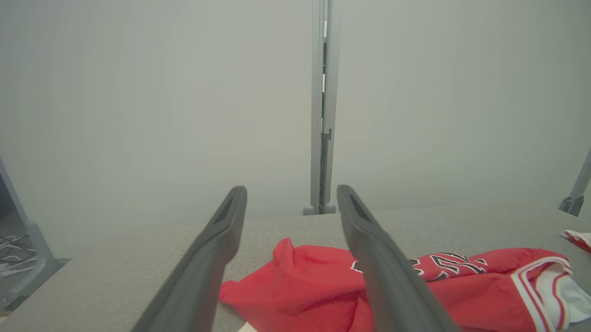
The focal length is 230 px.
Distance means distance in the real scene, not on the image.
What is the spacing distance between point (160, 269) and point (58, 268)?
80.6cm

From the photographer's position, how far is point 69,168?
0.668 meters

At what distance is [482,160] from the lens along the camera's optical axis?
0.770m

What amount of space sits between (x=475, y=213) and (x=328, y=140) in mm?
412

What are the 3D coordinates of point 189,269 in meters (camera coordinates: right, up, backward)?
(-0.030, -0.031, -0.064)

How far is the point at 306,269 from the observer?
0.930 feet

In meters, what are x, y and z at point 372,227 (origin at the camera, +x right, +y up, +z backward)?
(0.027, -0.024, -0.079)

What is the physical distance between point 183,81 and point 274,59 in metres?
0.256

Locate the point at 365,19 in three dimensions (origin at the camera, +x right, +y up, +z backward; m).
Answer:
(0.194, 0.381, -0.610)

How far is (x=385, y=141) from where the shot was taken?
2.397ft

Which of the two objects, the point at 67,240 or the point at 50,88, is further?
the point at 67,240

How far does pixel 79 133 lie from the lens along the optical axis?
0.636m

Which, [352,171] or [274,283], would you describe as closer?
[274,283]

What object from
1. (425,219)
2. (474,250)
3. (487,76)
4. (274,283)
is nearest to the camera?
(274,283)

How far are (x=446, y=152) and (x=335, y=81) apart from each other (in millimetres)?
446

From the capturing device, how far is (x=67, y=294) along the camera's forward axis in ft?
0.988

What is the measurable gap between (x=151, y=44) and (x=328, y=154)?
0.578m

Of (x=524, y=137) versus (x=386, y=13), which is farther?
(x=524, y=137)

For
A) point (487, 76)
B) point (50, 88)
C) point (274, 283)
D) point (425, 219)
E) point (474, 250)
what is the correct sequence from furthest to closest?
point (487, 76) → point (50, 88) → point (425, 219) → point (474, 250) → point (274, 283)

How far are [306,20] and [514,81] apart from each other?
0.674 m

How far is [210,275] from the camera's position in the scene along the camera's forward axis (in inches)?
2.59

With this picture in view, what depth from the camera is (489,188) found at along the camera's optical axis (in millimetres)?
808

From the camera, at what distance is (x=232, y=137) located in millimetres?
680
